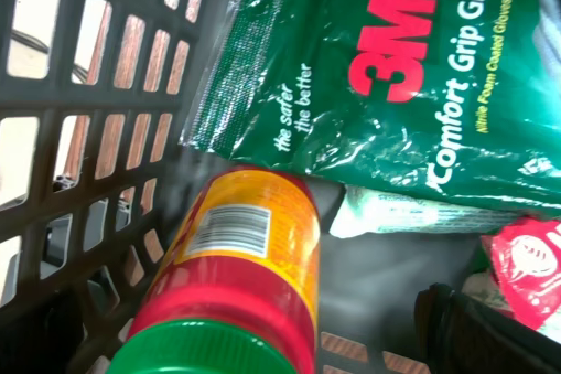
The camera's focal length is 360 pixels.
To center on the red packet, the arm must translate right.
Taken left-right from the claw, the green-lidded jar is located 5 millimetres left.
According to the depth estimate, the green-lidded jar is 69 millimetres from the camera.
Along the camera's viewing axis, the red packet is 130 millimetres out.
